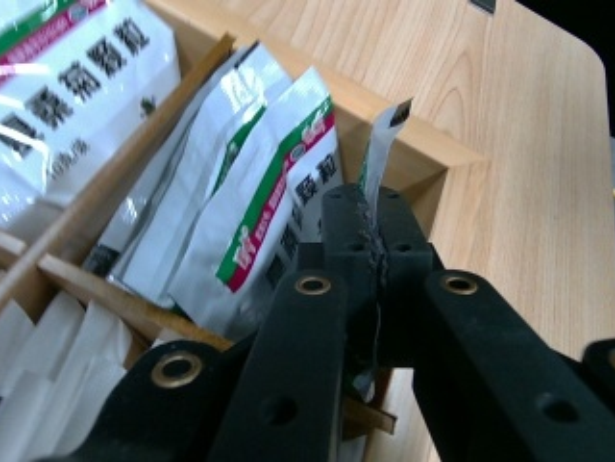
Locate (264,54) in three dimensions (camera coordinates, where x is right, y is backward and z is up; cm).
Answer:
(-1.1, -10.3, 4.3)

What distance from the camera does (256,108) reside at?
10.0cm

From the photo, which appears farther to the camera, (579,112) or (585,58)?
(585,58)

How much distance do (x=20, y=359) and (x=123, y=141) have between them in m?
0.052

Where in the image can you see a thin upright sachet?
[383,145]

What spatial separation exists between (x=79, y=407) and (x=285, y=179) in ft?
0.201

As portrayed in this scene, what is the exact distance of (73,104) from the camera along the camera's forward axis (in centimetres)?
9.3

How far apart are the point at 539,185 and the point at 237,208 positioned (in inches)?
8.30

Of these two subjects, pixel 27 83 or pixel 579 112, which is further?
pixel 579 112

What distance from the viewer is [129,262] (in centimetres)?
7.3

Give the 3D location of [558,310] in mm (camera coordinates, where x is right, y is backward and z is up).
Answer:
(123, -197, -39)

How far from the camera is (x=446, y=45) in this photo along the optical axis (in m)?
0.272

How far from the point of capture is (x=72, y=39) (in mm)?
95

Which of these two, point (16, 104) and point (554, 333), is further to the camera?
point (554, 333)

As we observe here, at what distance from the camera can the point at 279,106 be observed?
10.2cm

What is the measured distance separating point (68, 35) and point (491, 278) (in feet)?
0.605

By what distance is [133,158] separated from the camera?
90mm

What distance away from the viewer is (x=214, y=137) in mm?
94
